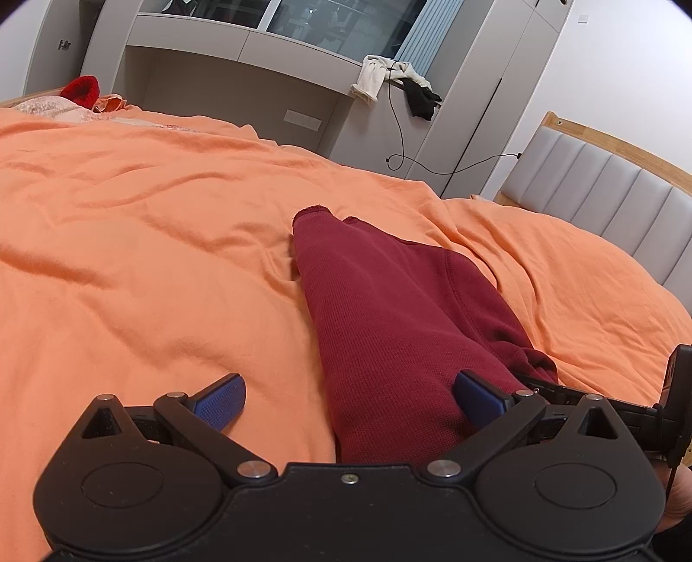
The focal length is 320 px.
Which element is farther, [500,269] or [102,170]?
[500,269]

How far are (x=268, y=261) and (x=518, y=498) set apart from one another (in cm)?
24.8

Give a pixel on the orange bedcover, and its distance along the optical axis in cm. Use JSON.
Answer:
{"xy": [151, 242], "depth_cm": 22.2}

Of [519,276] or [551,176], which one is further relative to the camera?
[551,176]

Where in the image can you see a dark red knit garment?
(389, 311)

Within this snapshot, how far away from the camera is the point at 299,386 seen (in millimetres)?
175

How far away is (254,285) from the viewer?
0.757ft

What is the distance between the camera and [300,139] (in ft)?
6.812

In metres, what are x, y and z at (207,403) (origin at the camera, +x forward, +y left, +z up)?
(0.103, 0.051, -0.037)

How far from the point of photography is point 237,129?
1.039 metres

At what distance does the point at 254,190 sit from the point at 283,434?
321 mm

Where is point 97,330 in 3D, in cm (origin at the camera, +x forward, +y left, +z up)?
(13.7, 13.9, -1.7)

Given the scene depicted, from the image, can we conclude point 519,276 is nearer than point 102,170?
No

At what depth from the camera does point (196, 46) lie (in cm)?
115.1

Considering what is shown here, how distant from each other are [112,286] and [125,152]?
0.304 m

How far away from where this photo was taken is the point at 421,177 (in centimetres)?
184.2

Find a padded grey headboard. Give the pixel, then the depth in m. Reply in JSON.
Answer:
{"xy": [605, 190], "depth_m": 0.905}

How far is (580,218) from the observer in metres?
1.009

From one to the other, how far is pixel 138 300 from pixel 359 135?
173.1cm

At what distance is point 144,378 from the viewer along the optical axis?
0.435ft
